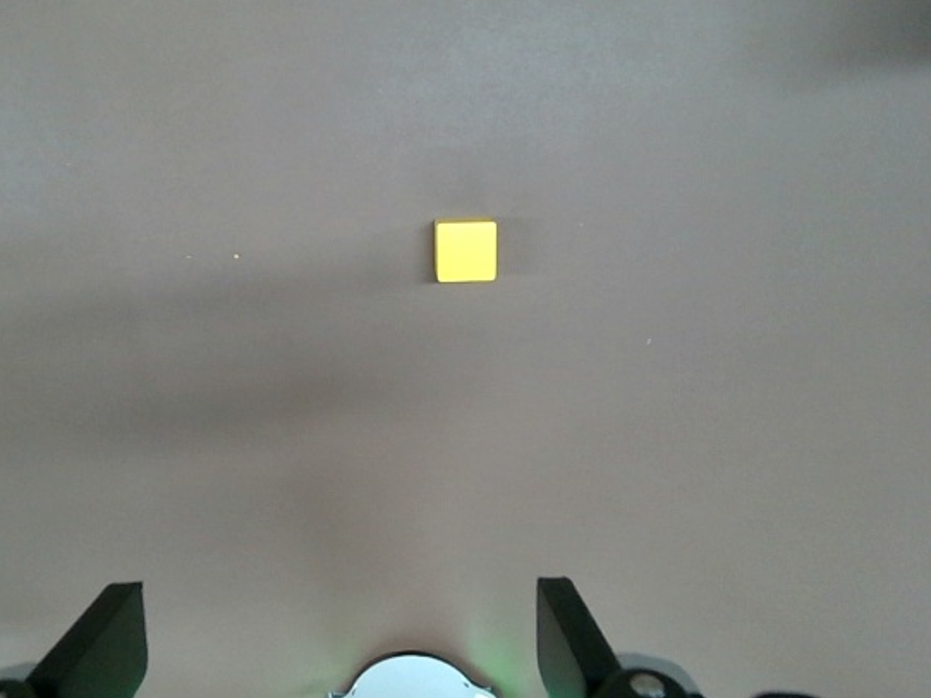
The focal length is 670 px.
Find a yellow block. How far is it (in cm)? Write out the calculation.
Location: (462, 243)
Edges: (465, 219), (465, 281)
Size in pixels = 281 - 219 = 62 px
Real size ≈ 5.2 cm
Depth = focal length · real size / size in pixels = 670 · 5.2 / 62 = 56.2 cm
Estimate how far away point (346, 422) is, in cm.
65.5
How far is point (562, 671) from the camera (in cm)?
12.8
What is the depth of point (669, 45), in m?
0.545
